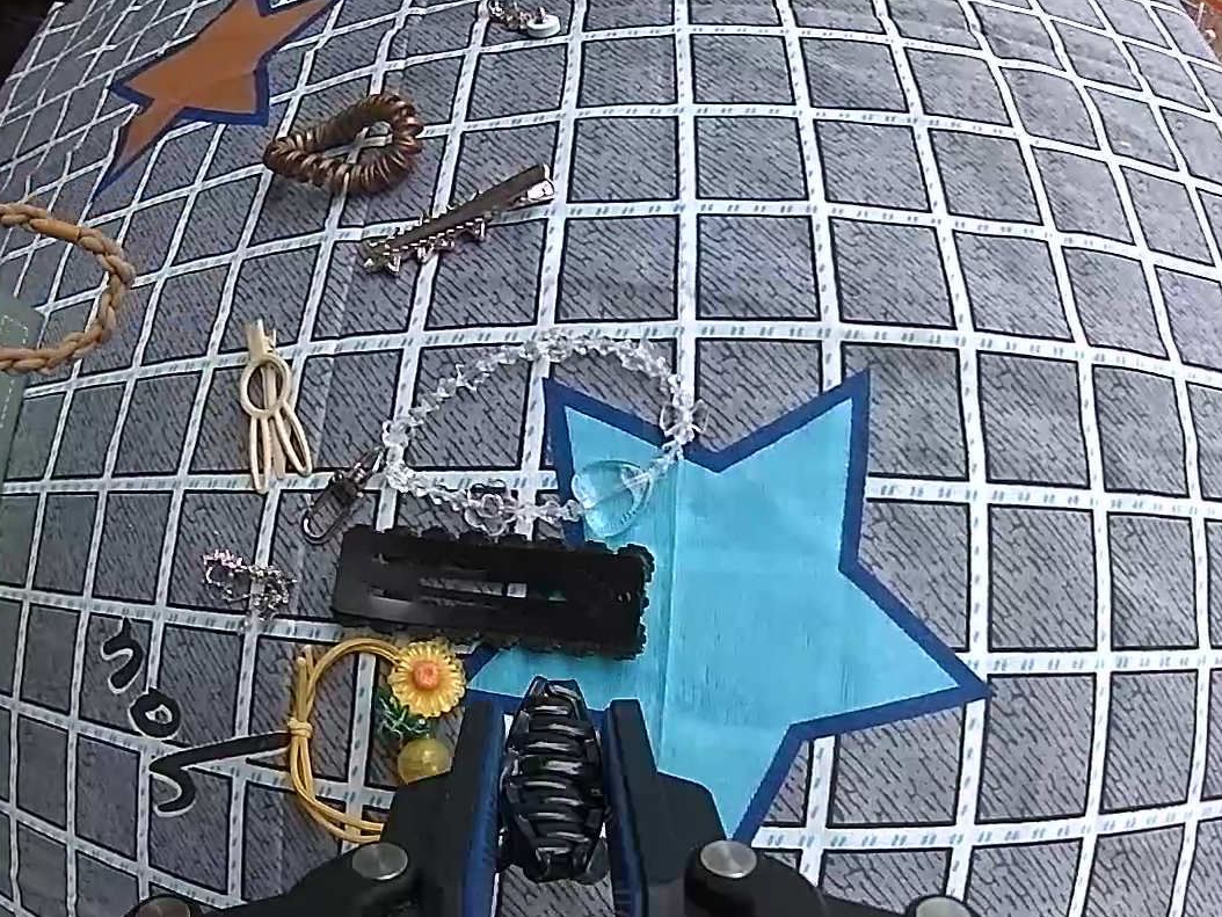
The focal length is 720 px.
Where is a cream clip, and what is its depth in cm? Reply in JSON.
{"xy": [271, 406], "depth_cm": 20.5}
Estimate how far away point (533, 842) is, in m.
0.098
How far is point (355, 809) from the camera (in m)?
0.178
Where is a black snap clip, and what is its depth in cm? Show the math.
Location: (492, 586)
Edge pixels: (335, 573), (647, 604)
Size in pixels = √((647 - 335)² + (604 - 573)²) = 314 px
Real size ≈ 8.0 cm
Depth = focal length · real size / size in pixels = 720 · 8.0 / 314 = 18.3 cm
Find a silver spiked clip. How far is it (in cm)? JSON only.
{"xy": [451, 220], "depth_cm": 20.1}
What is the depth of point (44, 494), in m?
0.229
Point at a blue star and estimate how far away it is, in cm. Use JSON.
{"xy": [753, 568], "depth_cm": 16.9}
